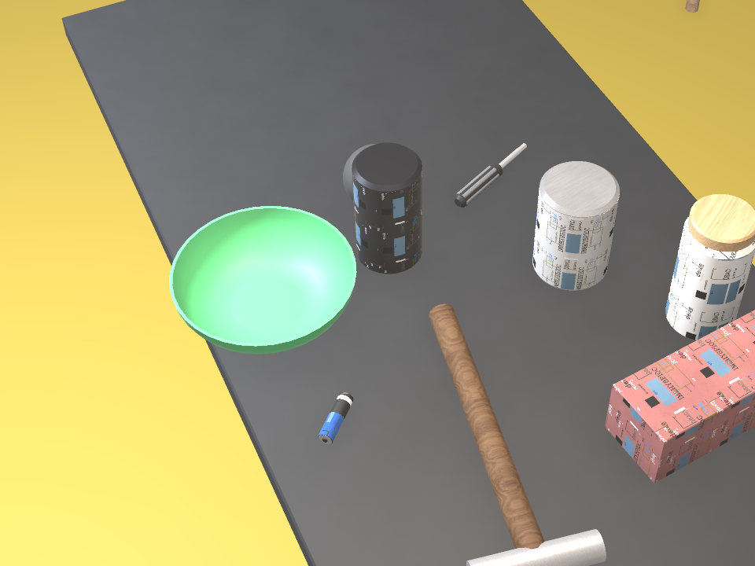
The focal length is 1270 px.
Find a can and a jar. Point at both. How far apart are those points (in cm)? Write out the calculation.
Can: at (575, 225), depth ≈ 116.5 cm
Jar: at (712, 266), depth ≈ 111.0 cm
Gap across the image ≈ 11.7 cm
Depth gap = 116.5 - 111.0 = 5.5 cm
Straight-line distance = sqrt(gap across the image^2 + depth gap^2) = sqrt(11.7^2 + 5.5^2) = 12.9 cm
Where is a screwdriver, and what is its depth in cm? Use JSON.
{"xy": [484, 180], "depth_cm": 132.1}
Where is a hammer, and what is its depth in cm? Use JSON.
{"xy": [504, 466], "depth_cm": 107.8}
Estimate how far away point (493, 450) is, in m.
1.089
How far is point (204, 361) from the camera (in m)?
2.210
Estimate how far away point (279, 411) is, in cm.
115.3
